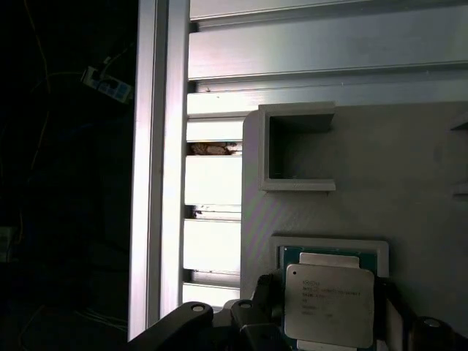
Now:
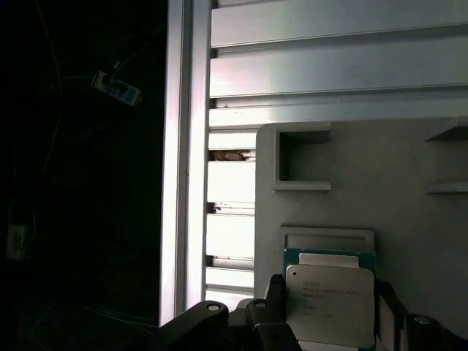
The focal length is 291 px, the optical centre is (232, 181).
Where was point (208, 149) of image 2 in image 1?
[186, 141]
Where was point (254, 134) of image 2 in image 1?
[240, 122]
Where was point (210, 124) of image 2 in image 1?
[189, 112]
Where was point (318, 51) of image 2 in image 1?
[318, 23]
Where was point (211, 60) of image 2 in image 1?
[190, 34]
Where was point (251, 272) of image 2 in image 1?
[236, 289]
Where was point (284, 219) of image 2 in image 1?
[277, 226]
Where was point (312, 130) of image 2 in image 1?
[312, 114]
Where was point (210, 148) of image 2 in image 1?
[188, 140]
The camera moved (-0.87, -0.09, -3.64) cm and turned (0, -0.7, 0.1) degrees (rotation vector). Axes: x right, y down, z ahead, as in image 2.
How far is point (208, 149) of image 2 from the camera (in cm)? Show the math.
Match in image 1: (186, 141)
Lens distortion: small
Corrected for the turn = (186, 141) rotated by (0, 0.7, -0.1) degrees = (190, 141)
Parallax in x = 190 - 208 = -18 px
Pixels from centre = 190 - 232 = -42 px
Depth = (focal length × move right - pixels from centre × move ahead) / parallax = (291 × (-0.87) - (-42) × (-3.64)) / (-18) = (-253.17 - 152.88) / (-18) = -406.05 / (-18) = 22.6 cm
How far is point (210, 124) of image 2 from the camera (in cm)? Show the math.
Match in image 1: (189, 112)
Lens distortion: small
Corrected for the turn = (189, 112) rotated by (0, 0.7, -0.1) degrees = (193, 112)
Parallax in x = 193 - 210 = -17 px
Pixels from centre = 193 - 232 = -39 px
Depth = (focal length × move right - pixels from centre × move ahead) / parallax = (291 × (-0.87) - (-39) × (-3.64)) / (-17) = (-253.17 - 141.96) / (-17) = -395.13 / (-17) = 23.2 cm
